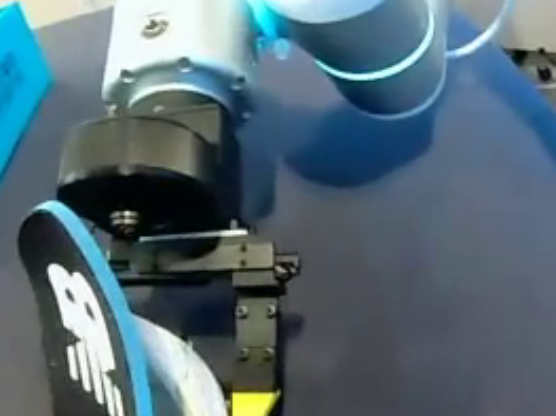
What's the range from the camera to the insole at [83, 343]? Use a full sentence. Seen from the camera, the insole at [83, 343] lies at a depth of 12.7 cm.
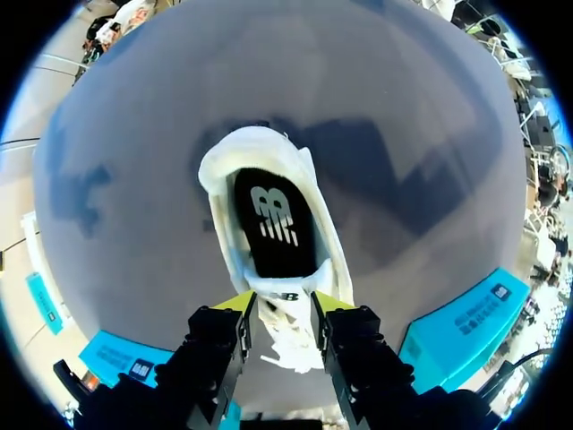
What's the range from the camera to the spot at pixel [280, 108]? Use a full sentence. Seen from the camera, the spot at pixel [280, 108] lies at a depth of 17.5 cm.
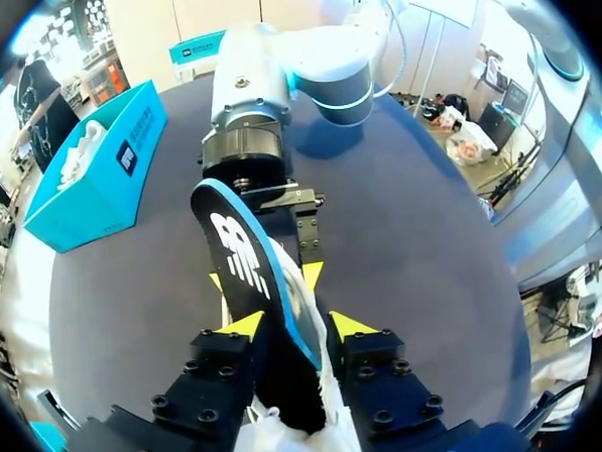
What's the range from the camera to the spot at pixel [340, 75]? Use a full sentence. Seen from the camera, the spot at pixel [340, 75] lies at a depth of 20.4 cm.
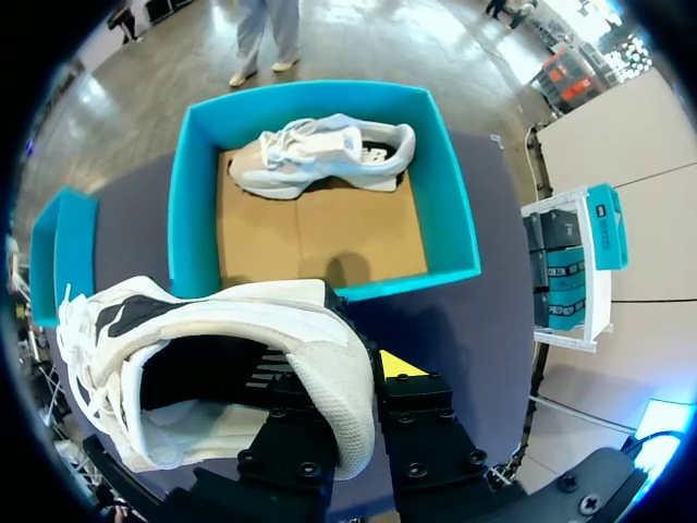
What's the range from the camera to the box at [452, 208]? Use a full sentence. Seen from the camera, the box at [452, 208] lies at a depth of 29.7 cm.
